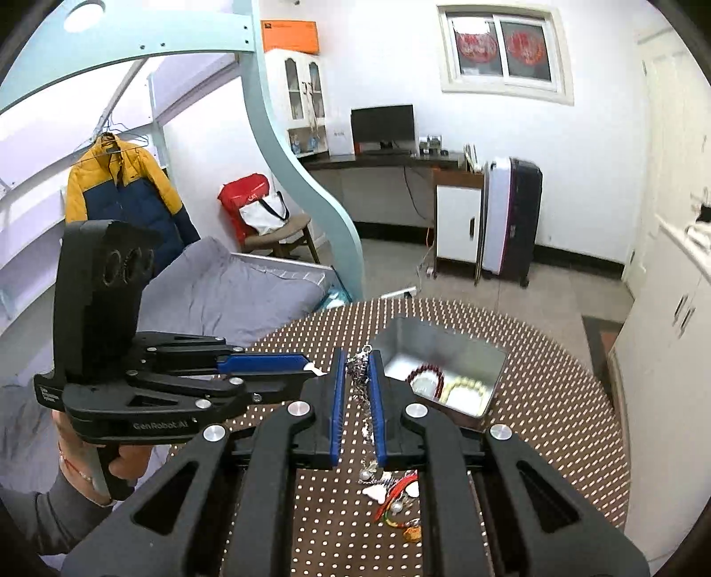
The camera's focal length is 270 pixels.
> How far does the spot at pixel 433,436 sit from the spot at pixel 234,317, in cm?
82.5
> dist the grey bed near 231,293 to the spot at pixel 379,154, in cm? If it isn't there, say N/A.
149.5
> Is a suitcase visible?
yes
